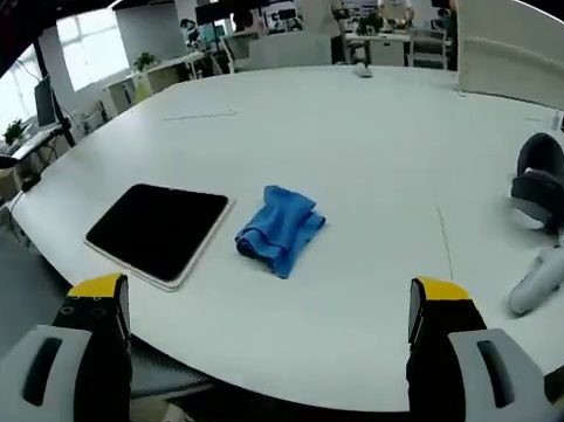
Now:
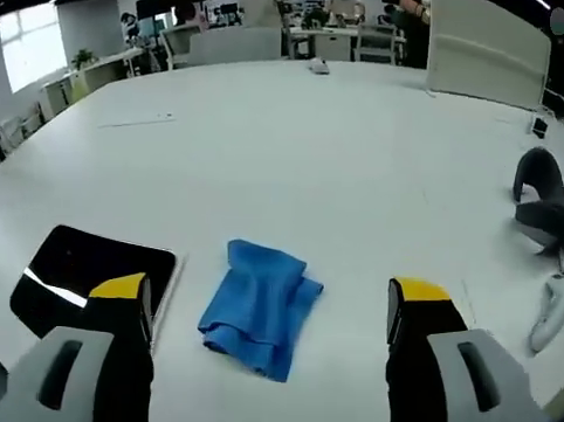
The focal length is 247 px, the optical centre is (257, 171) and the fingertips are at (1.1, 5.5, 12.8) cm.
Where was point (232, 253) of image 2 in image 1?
[266, 194]
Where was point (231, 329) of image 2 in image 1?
[256, 231]
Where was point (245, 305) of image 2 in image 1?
[268, 220]
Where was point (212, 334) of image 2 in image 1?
[243, 236]
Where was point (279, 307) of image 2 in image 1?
[290, 226]
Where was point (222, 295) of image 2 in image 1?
[255, 219]
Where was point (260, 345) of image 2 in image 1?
[273, 246]
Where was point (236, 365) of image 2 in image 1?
[257, 266]
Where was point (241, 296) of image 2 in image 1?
[266, 217]
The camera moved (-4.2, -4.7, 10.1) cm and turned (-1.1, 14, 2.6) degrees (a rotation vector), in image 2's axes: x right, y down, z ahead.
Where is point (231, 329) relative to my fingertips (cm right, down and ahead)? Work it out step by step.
Same point in image 1: (256, 231)
Lens distortion: too large to triangulate
Estimated depth ≈ 14.4 cm
Right of the camera ≈ -1.8 cm
Down from the camera ≈ 10.9 cm
Offset = (right, down, depth) - fingertips = (-1.8, 10.9, 14.4) - (1.1, 5.5, 12.8) = (-2.9, 5.4, 1.6) cm
Between the fingers? no
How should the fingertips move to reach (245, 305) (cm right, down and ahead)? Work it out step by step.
Same point in image 1: (268, 220)
Lens distortion: too large to triangulate
Estimated depth ≈ 15.8 cm
Right of the camera ≈ -0.9 cm
Down from the camera ≈ 9.6 cm
Offset = (right, down, depth) - fingertips = (-0.9, 9.6, 15.8) - (1.1, 5.5, 12.8) = (-2.0, 4.1, 3.0) cm
Between the fingers? no
